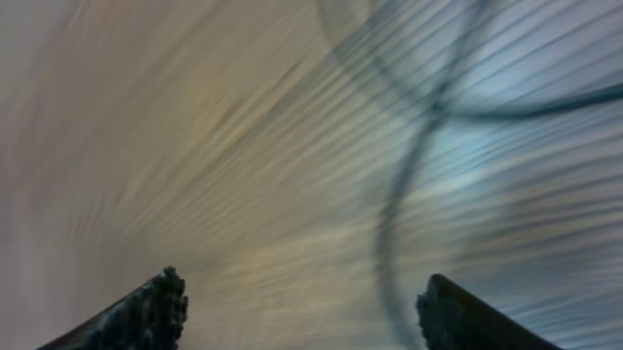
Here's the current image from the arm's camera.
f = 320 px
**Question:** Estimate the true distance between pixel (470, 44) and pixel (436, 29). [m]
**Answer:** 0.022

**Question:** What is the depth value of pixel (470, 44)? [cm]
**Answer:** 17.5

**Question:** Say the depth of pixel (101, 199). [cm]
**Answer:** 37.5

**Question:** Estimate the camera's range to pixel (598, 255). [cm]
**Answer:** 15.0

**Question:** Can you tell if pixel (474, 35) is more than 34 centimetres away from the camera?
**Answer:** No.

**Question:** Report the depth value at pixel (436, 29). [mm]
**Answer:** 184

